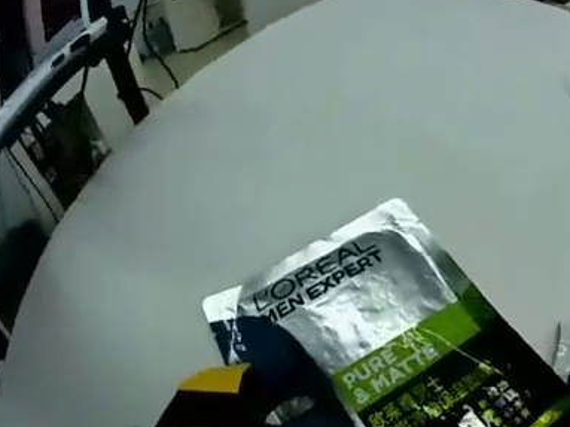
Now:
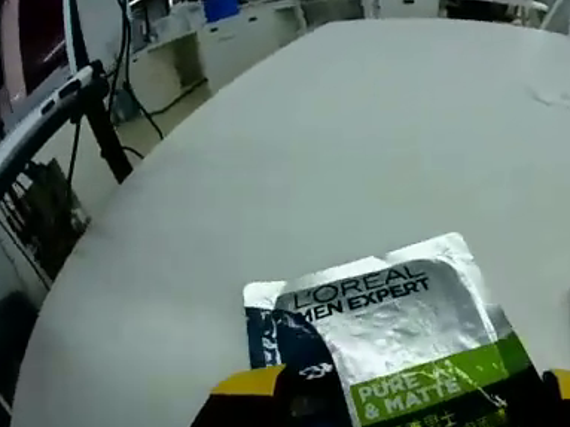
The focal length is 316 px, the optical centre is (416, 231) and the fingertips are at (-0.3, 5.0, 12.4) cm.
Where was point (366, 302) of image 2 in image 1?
[325, 288]
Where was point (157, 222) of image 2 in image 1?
[156, 179]
